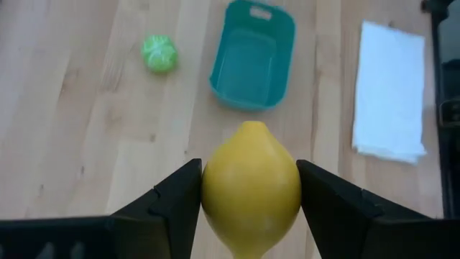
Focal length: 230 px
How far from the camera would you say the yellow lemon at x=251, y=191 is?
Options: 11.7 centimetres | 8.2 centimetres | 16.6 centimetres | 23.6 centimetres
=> 8.2 centimetres
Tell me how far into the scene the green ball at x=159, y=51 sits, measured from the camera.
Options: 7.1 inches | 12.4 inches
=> 12.4 inches
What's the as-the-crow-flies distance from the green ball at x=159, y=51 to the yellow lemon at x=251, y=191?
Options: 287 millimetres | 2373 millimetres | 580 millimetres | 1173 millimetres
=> 287 millimetres
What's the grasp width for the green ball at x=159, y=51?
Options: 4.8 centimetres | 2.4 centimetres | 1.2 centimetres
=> 4.8 centimetres
